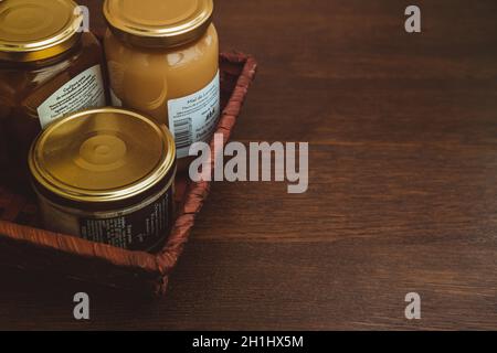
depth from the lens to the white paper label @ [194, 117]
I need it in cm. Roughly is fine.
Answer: 67 centimetres
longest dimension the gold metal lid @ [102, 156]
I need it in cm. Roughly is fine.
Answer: 8 centimetres
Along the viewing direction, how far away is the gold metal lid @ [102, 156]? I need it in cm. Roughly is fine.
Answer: 63 centimetres
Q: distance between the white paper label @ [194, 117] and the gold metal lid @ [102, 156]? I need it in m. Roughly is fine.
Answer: 0.07 metres
